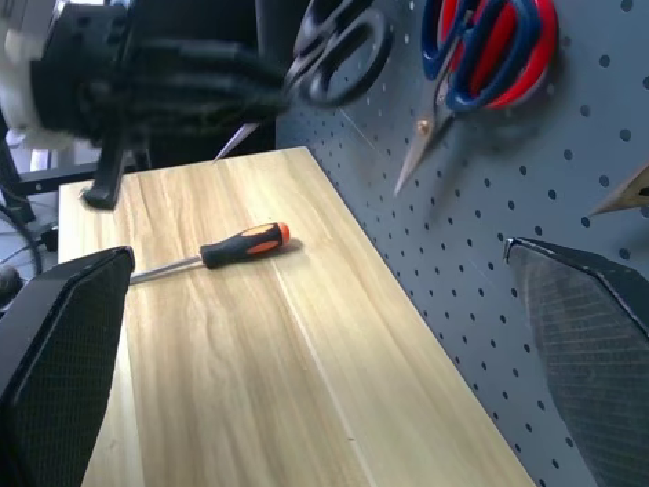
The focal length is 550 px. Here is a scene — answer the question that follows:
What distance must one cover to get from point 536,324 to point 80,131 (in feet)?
0.68

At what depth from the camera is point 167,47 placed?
23.5 cm

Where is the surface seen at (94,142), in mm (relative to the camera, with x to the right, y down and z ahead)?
(-105, -46, 239)

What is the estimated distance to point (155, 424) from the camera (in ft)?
1.23

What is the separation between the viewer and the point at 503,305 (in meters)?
0.35

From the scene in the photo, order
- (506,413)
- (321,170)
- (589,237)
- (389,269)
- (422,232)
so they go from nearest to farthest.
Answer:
(589,237), (506,413), (422,232), (389,269), (321,170)

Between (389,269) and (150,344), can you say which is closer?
(150,344)

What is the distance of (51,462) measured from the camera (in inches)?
2.62

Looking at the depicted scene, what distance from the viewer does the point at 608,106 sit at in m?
0.24

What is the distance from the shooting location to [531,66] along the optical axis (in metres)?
0.27

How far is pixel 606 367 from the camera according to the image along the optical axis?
0.08 meters

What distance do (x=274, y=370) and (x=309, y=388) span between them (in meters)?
0.03

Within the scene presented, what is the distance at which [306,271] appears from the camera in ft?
1.63

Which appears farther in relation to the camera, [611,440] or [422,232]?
[422,232]

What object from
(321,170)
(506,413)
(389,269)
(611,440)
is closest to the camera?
(611,440)

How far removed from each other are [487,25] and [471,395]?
25.6cm

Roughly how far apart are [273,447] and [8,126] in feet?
0.85

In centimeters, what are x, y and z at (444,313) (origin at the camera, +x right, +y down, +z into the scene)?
(8.9, 5.2, 42.1)

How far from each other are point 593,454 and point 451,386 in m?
0.34

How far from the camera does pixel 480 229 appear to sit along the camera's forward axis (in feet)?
1.15

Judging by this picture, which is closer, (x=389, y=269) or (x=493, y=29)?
(x=493, y=29)

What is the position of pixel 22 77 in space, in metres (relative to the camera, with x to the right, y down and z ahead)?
(-0.121, -0.066, 0.205)

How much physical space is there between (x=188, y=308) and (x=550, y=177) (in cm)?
29.9
